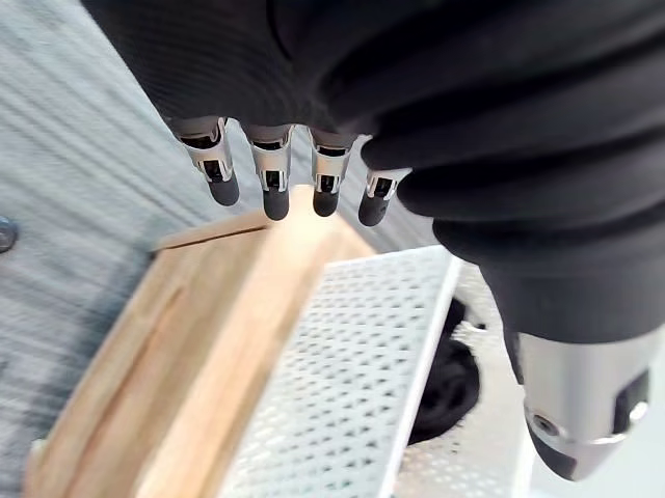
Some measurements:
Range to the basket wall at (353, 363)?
I'd say 18.3 centimetres.
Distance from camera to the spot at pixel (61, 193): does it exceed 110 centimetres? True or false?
false
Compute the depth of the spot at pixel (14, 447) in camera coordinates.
Estimated at 43.7 centimetres.
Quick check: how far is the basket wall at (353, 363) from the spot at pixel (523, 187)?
About 14.6 centimetres.
